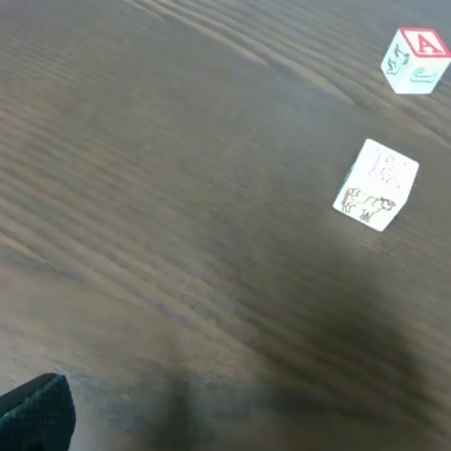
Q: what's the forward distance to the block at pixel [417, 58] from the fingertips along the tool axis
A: approx. 9.2 inches
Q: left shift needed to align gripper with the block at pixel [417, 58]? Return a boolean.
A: false
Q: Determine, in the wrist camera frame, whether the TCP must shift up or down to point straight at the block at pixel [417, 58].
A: up
